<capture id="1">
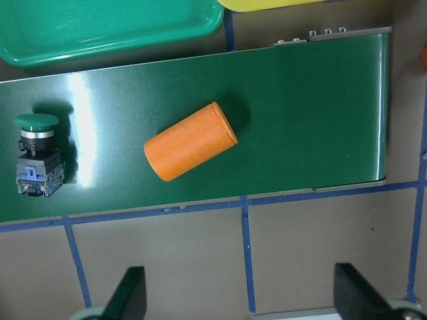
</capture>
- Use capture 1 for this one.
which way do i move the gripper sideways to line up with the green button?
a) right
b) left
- b
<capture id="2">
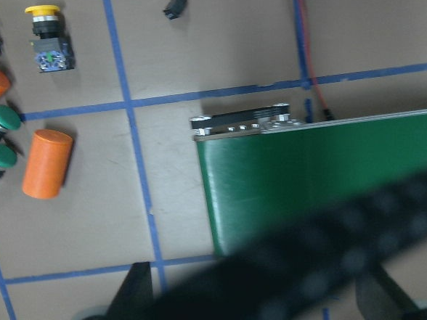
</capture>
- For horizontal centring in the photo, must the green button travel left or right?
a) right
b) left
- a
